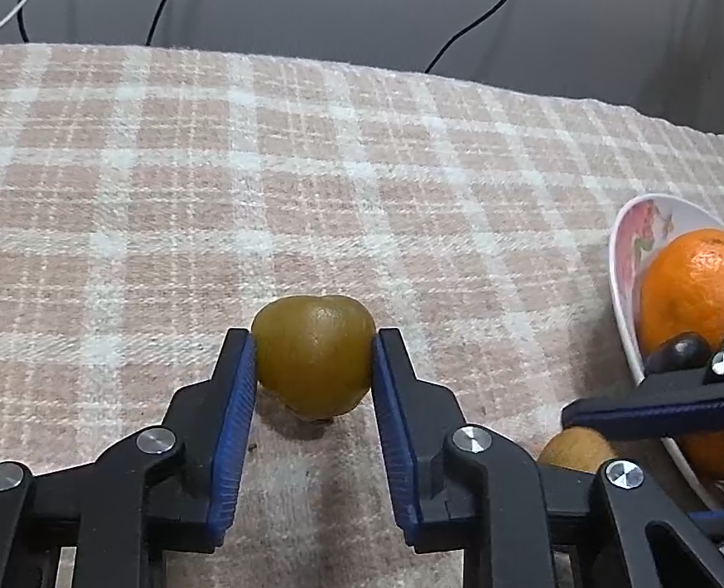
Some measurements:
[INFO] camera range to the surface at (190,571): 11.0 cm.
[INFO] closer to camera (the surface at (672,132) vs the surface at (423,557)): The surface at (423,557).
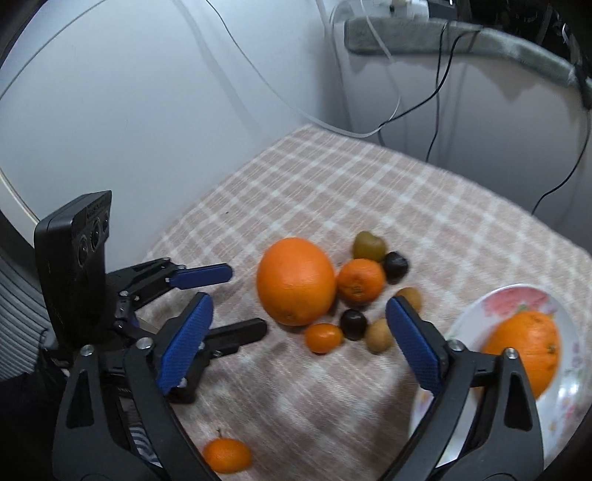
[INFO] camera range to the surface at (286,426): 13.1 cm.
[INFO] closer to camera (the surface at (160,135) vs the surface at (269,143)): The surface at (160,135).
